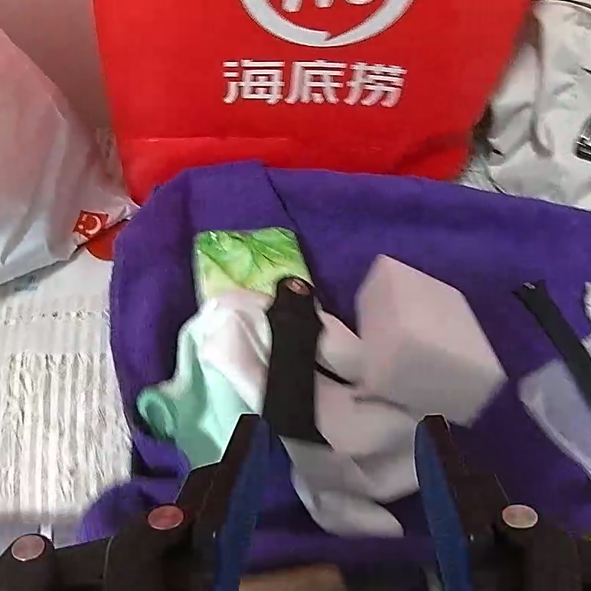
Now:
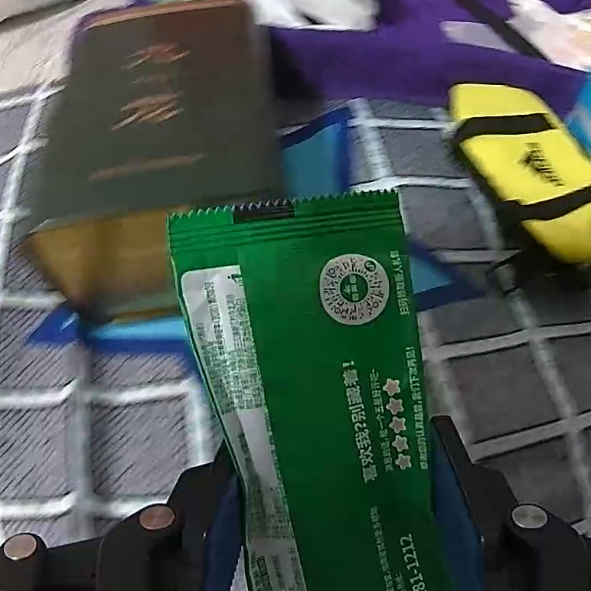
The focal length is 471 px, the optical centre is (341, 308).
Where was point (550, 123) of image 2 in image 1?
out of view
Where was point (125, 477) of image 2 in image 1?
out of view
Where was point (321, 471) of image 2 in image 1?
out of view
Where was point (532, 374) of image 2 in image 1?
out of view
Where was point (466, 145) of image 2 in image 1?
out of view
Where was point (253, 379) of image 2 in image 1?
out of view
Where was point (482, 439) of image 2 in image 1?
out of view
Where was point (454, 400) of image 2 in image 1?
out of view
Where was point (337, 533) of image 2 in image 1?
out of view
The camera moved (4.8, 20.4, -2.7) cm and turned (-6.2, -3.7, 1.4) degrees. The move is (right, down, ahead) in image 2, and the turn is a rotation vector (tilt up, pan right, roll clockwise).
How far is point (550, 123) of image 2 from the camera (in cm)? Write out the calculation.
Same point in image 1: out of view, so can't triangulate
Depth by eye ≈ 20.9 cm
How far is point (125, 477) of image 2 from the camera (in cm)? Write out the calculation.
Same point in image 1: out of view, so can't triangulate
Depth by eye ≈ 13.3 cm
